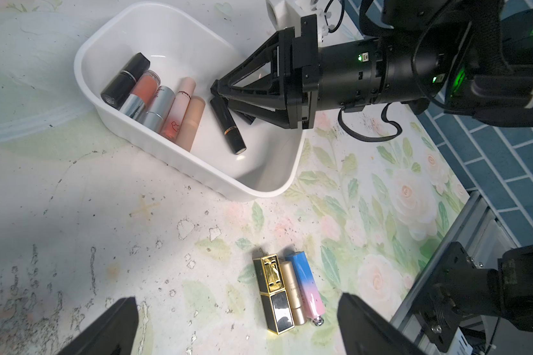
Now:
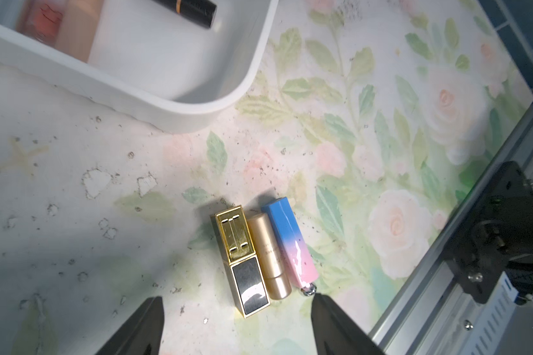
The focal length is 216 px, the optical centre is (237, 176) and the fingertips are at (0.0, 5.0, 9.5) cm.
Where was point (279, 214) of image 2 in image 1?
[299, 263]
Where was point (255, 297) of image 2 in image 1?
[285, 320]
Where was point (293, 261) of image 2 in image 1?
[308, 297]
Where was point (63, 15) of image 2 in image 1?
[181, 127]
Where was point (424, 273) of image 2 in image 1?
[399, 322]
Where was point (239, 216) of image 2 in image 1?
[275, 260]
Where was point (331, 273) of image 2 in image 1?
[332, 313]
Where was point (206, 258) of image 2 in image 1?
[249, 290]
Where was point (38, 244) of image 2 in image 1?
[148, 266]
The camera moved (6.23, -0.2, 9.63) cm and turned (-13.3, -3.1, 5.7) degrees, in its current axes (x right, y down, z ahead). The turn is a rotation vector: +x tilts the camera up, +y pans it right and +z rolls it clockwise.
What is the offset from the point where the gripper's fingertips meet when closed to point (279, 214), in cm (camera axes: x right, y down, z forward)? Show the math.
Match in image 1: (299, 263)
Lens distortion: small
Without the rotation = (299, 263) rotated by (13.3, 3.1, -5.7) degrees = (313, 203)
Disparity in x = 313 - 279 = 34 px
Pixels from centre = 313 - 237 = 76 px
Depth = (focal length × move right - pixels from centre × move ahead) / disparity = (216 × 6.23 - 76 × 9.63) / 34 = (1345.68 - 731.88) / 34 = 613.8 / 34 = 18.1 cm
Right of the camera ≈ 3.6 cm
Down from the camera ≈ 3.0 cm
From the fingertips = (right, down, depth) - fingertips = (3.6, 3.0, 18.1) - (0.0, 5.0, 9.5) = (3.6, -2.0, 8.6) cm
Is that point where the fingertips would close? no
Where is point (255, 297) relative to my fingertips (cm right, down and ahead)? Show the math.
Match in image 1: (285, 320)
Lens distortion: small
Without the rotation = (285, 320) rotated by (13.3, 3.1, -5.7) degrees = (302, 253)
Disparity in x = 302 - 255 = 47 px
Pixels from centre = 302 - 237 = 65 px
Depth = (focal length × move right - pixels from centre × move ahead) / disparity = (216 × 6.23 - 65 × 9.63) / 47 = (1345.68 - 625.95) / 47 = 719.73 / 47 = 15.3 cm
Right of the camera ≈ 1.3 cm
Down from the camera ≈ 7.9 cm
From the fingertips = (right, down, depth) - fingertips = (1.3, 7.9, 15.3) - (0.0, 5.0, 9.5) = (1.3, 2.9, 5.8) cm
Is that point where the fingertips would close? no
